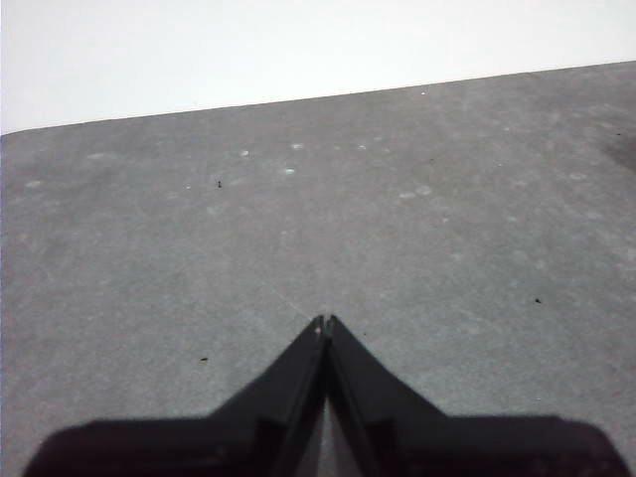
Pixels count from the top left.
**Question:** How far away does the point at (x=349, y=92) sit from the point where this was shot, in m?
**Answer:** The point at (x=349, y=92) sits about 0.746 metres away.

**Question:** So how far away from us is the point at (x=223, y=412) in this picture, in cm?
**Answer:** Somewhere near 8.2 centimetres.

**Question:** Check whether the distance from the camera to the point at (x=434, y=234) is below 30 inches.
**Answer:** Yes.

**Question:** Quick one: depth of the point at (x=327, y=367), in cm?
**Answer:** Looks like 11.3 centimetres.

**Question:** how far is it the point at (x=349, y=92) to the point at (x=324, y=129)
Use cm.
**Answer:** I'd say 16.9 centimetres.

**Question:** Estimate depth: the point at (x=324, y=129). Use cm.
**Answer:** 61.1 centimetres from the camera.

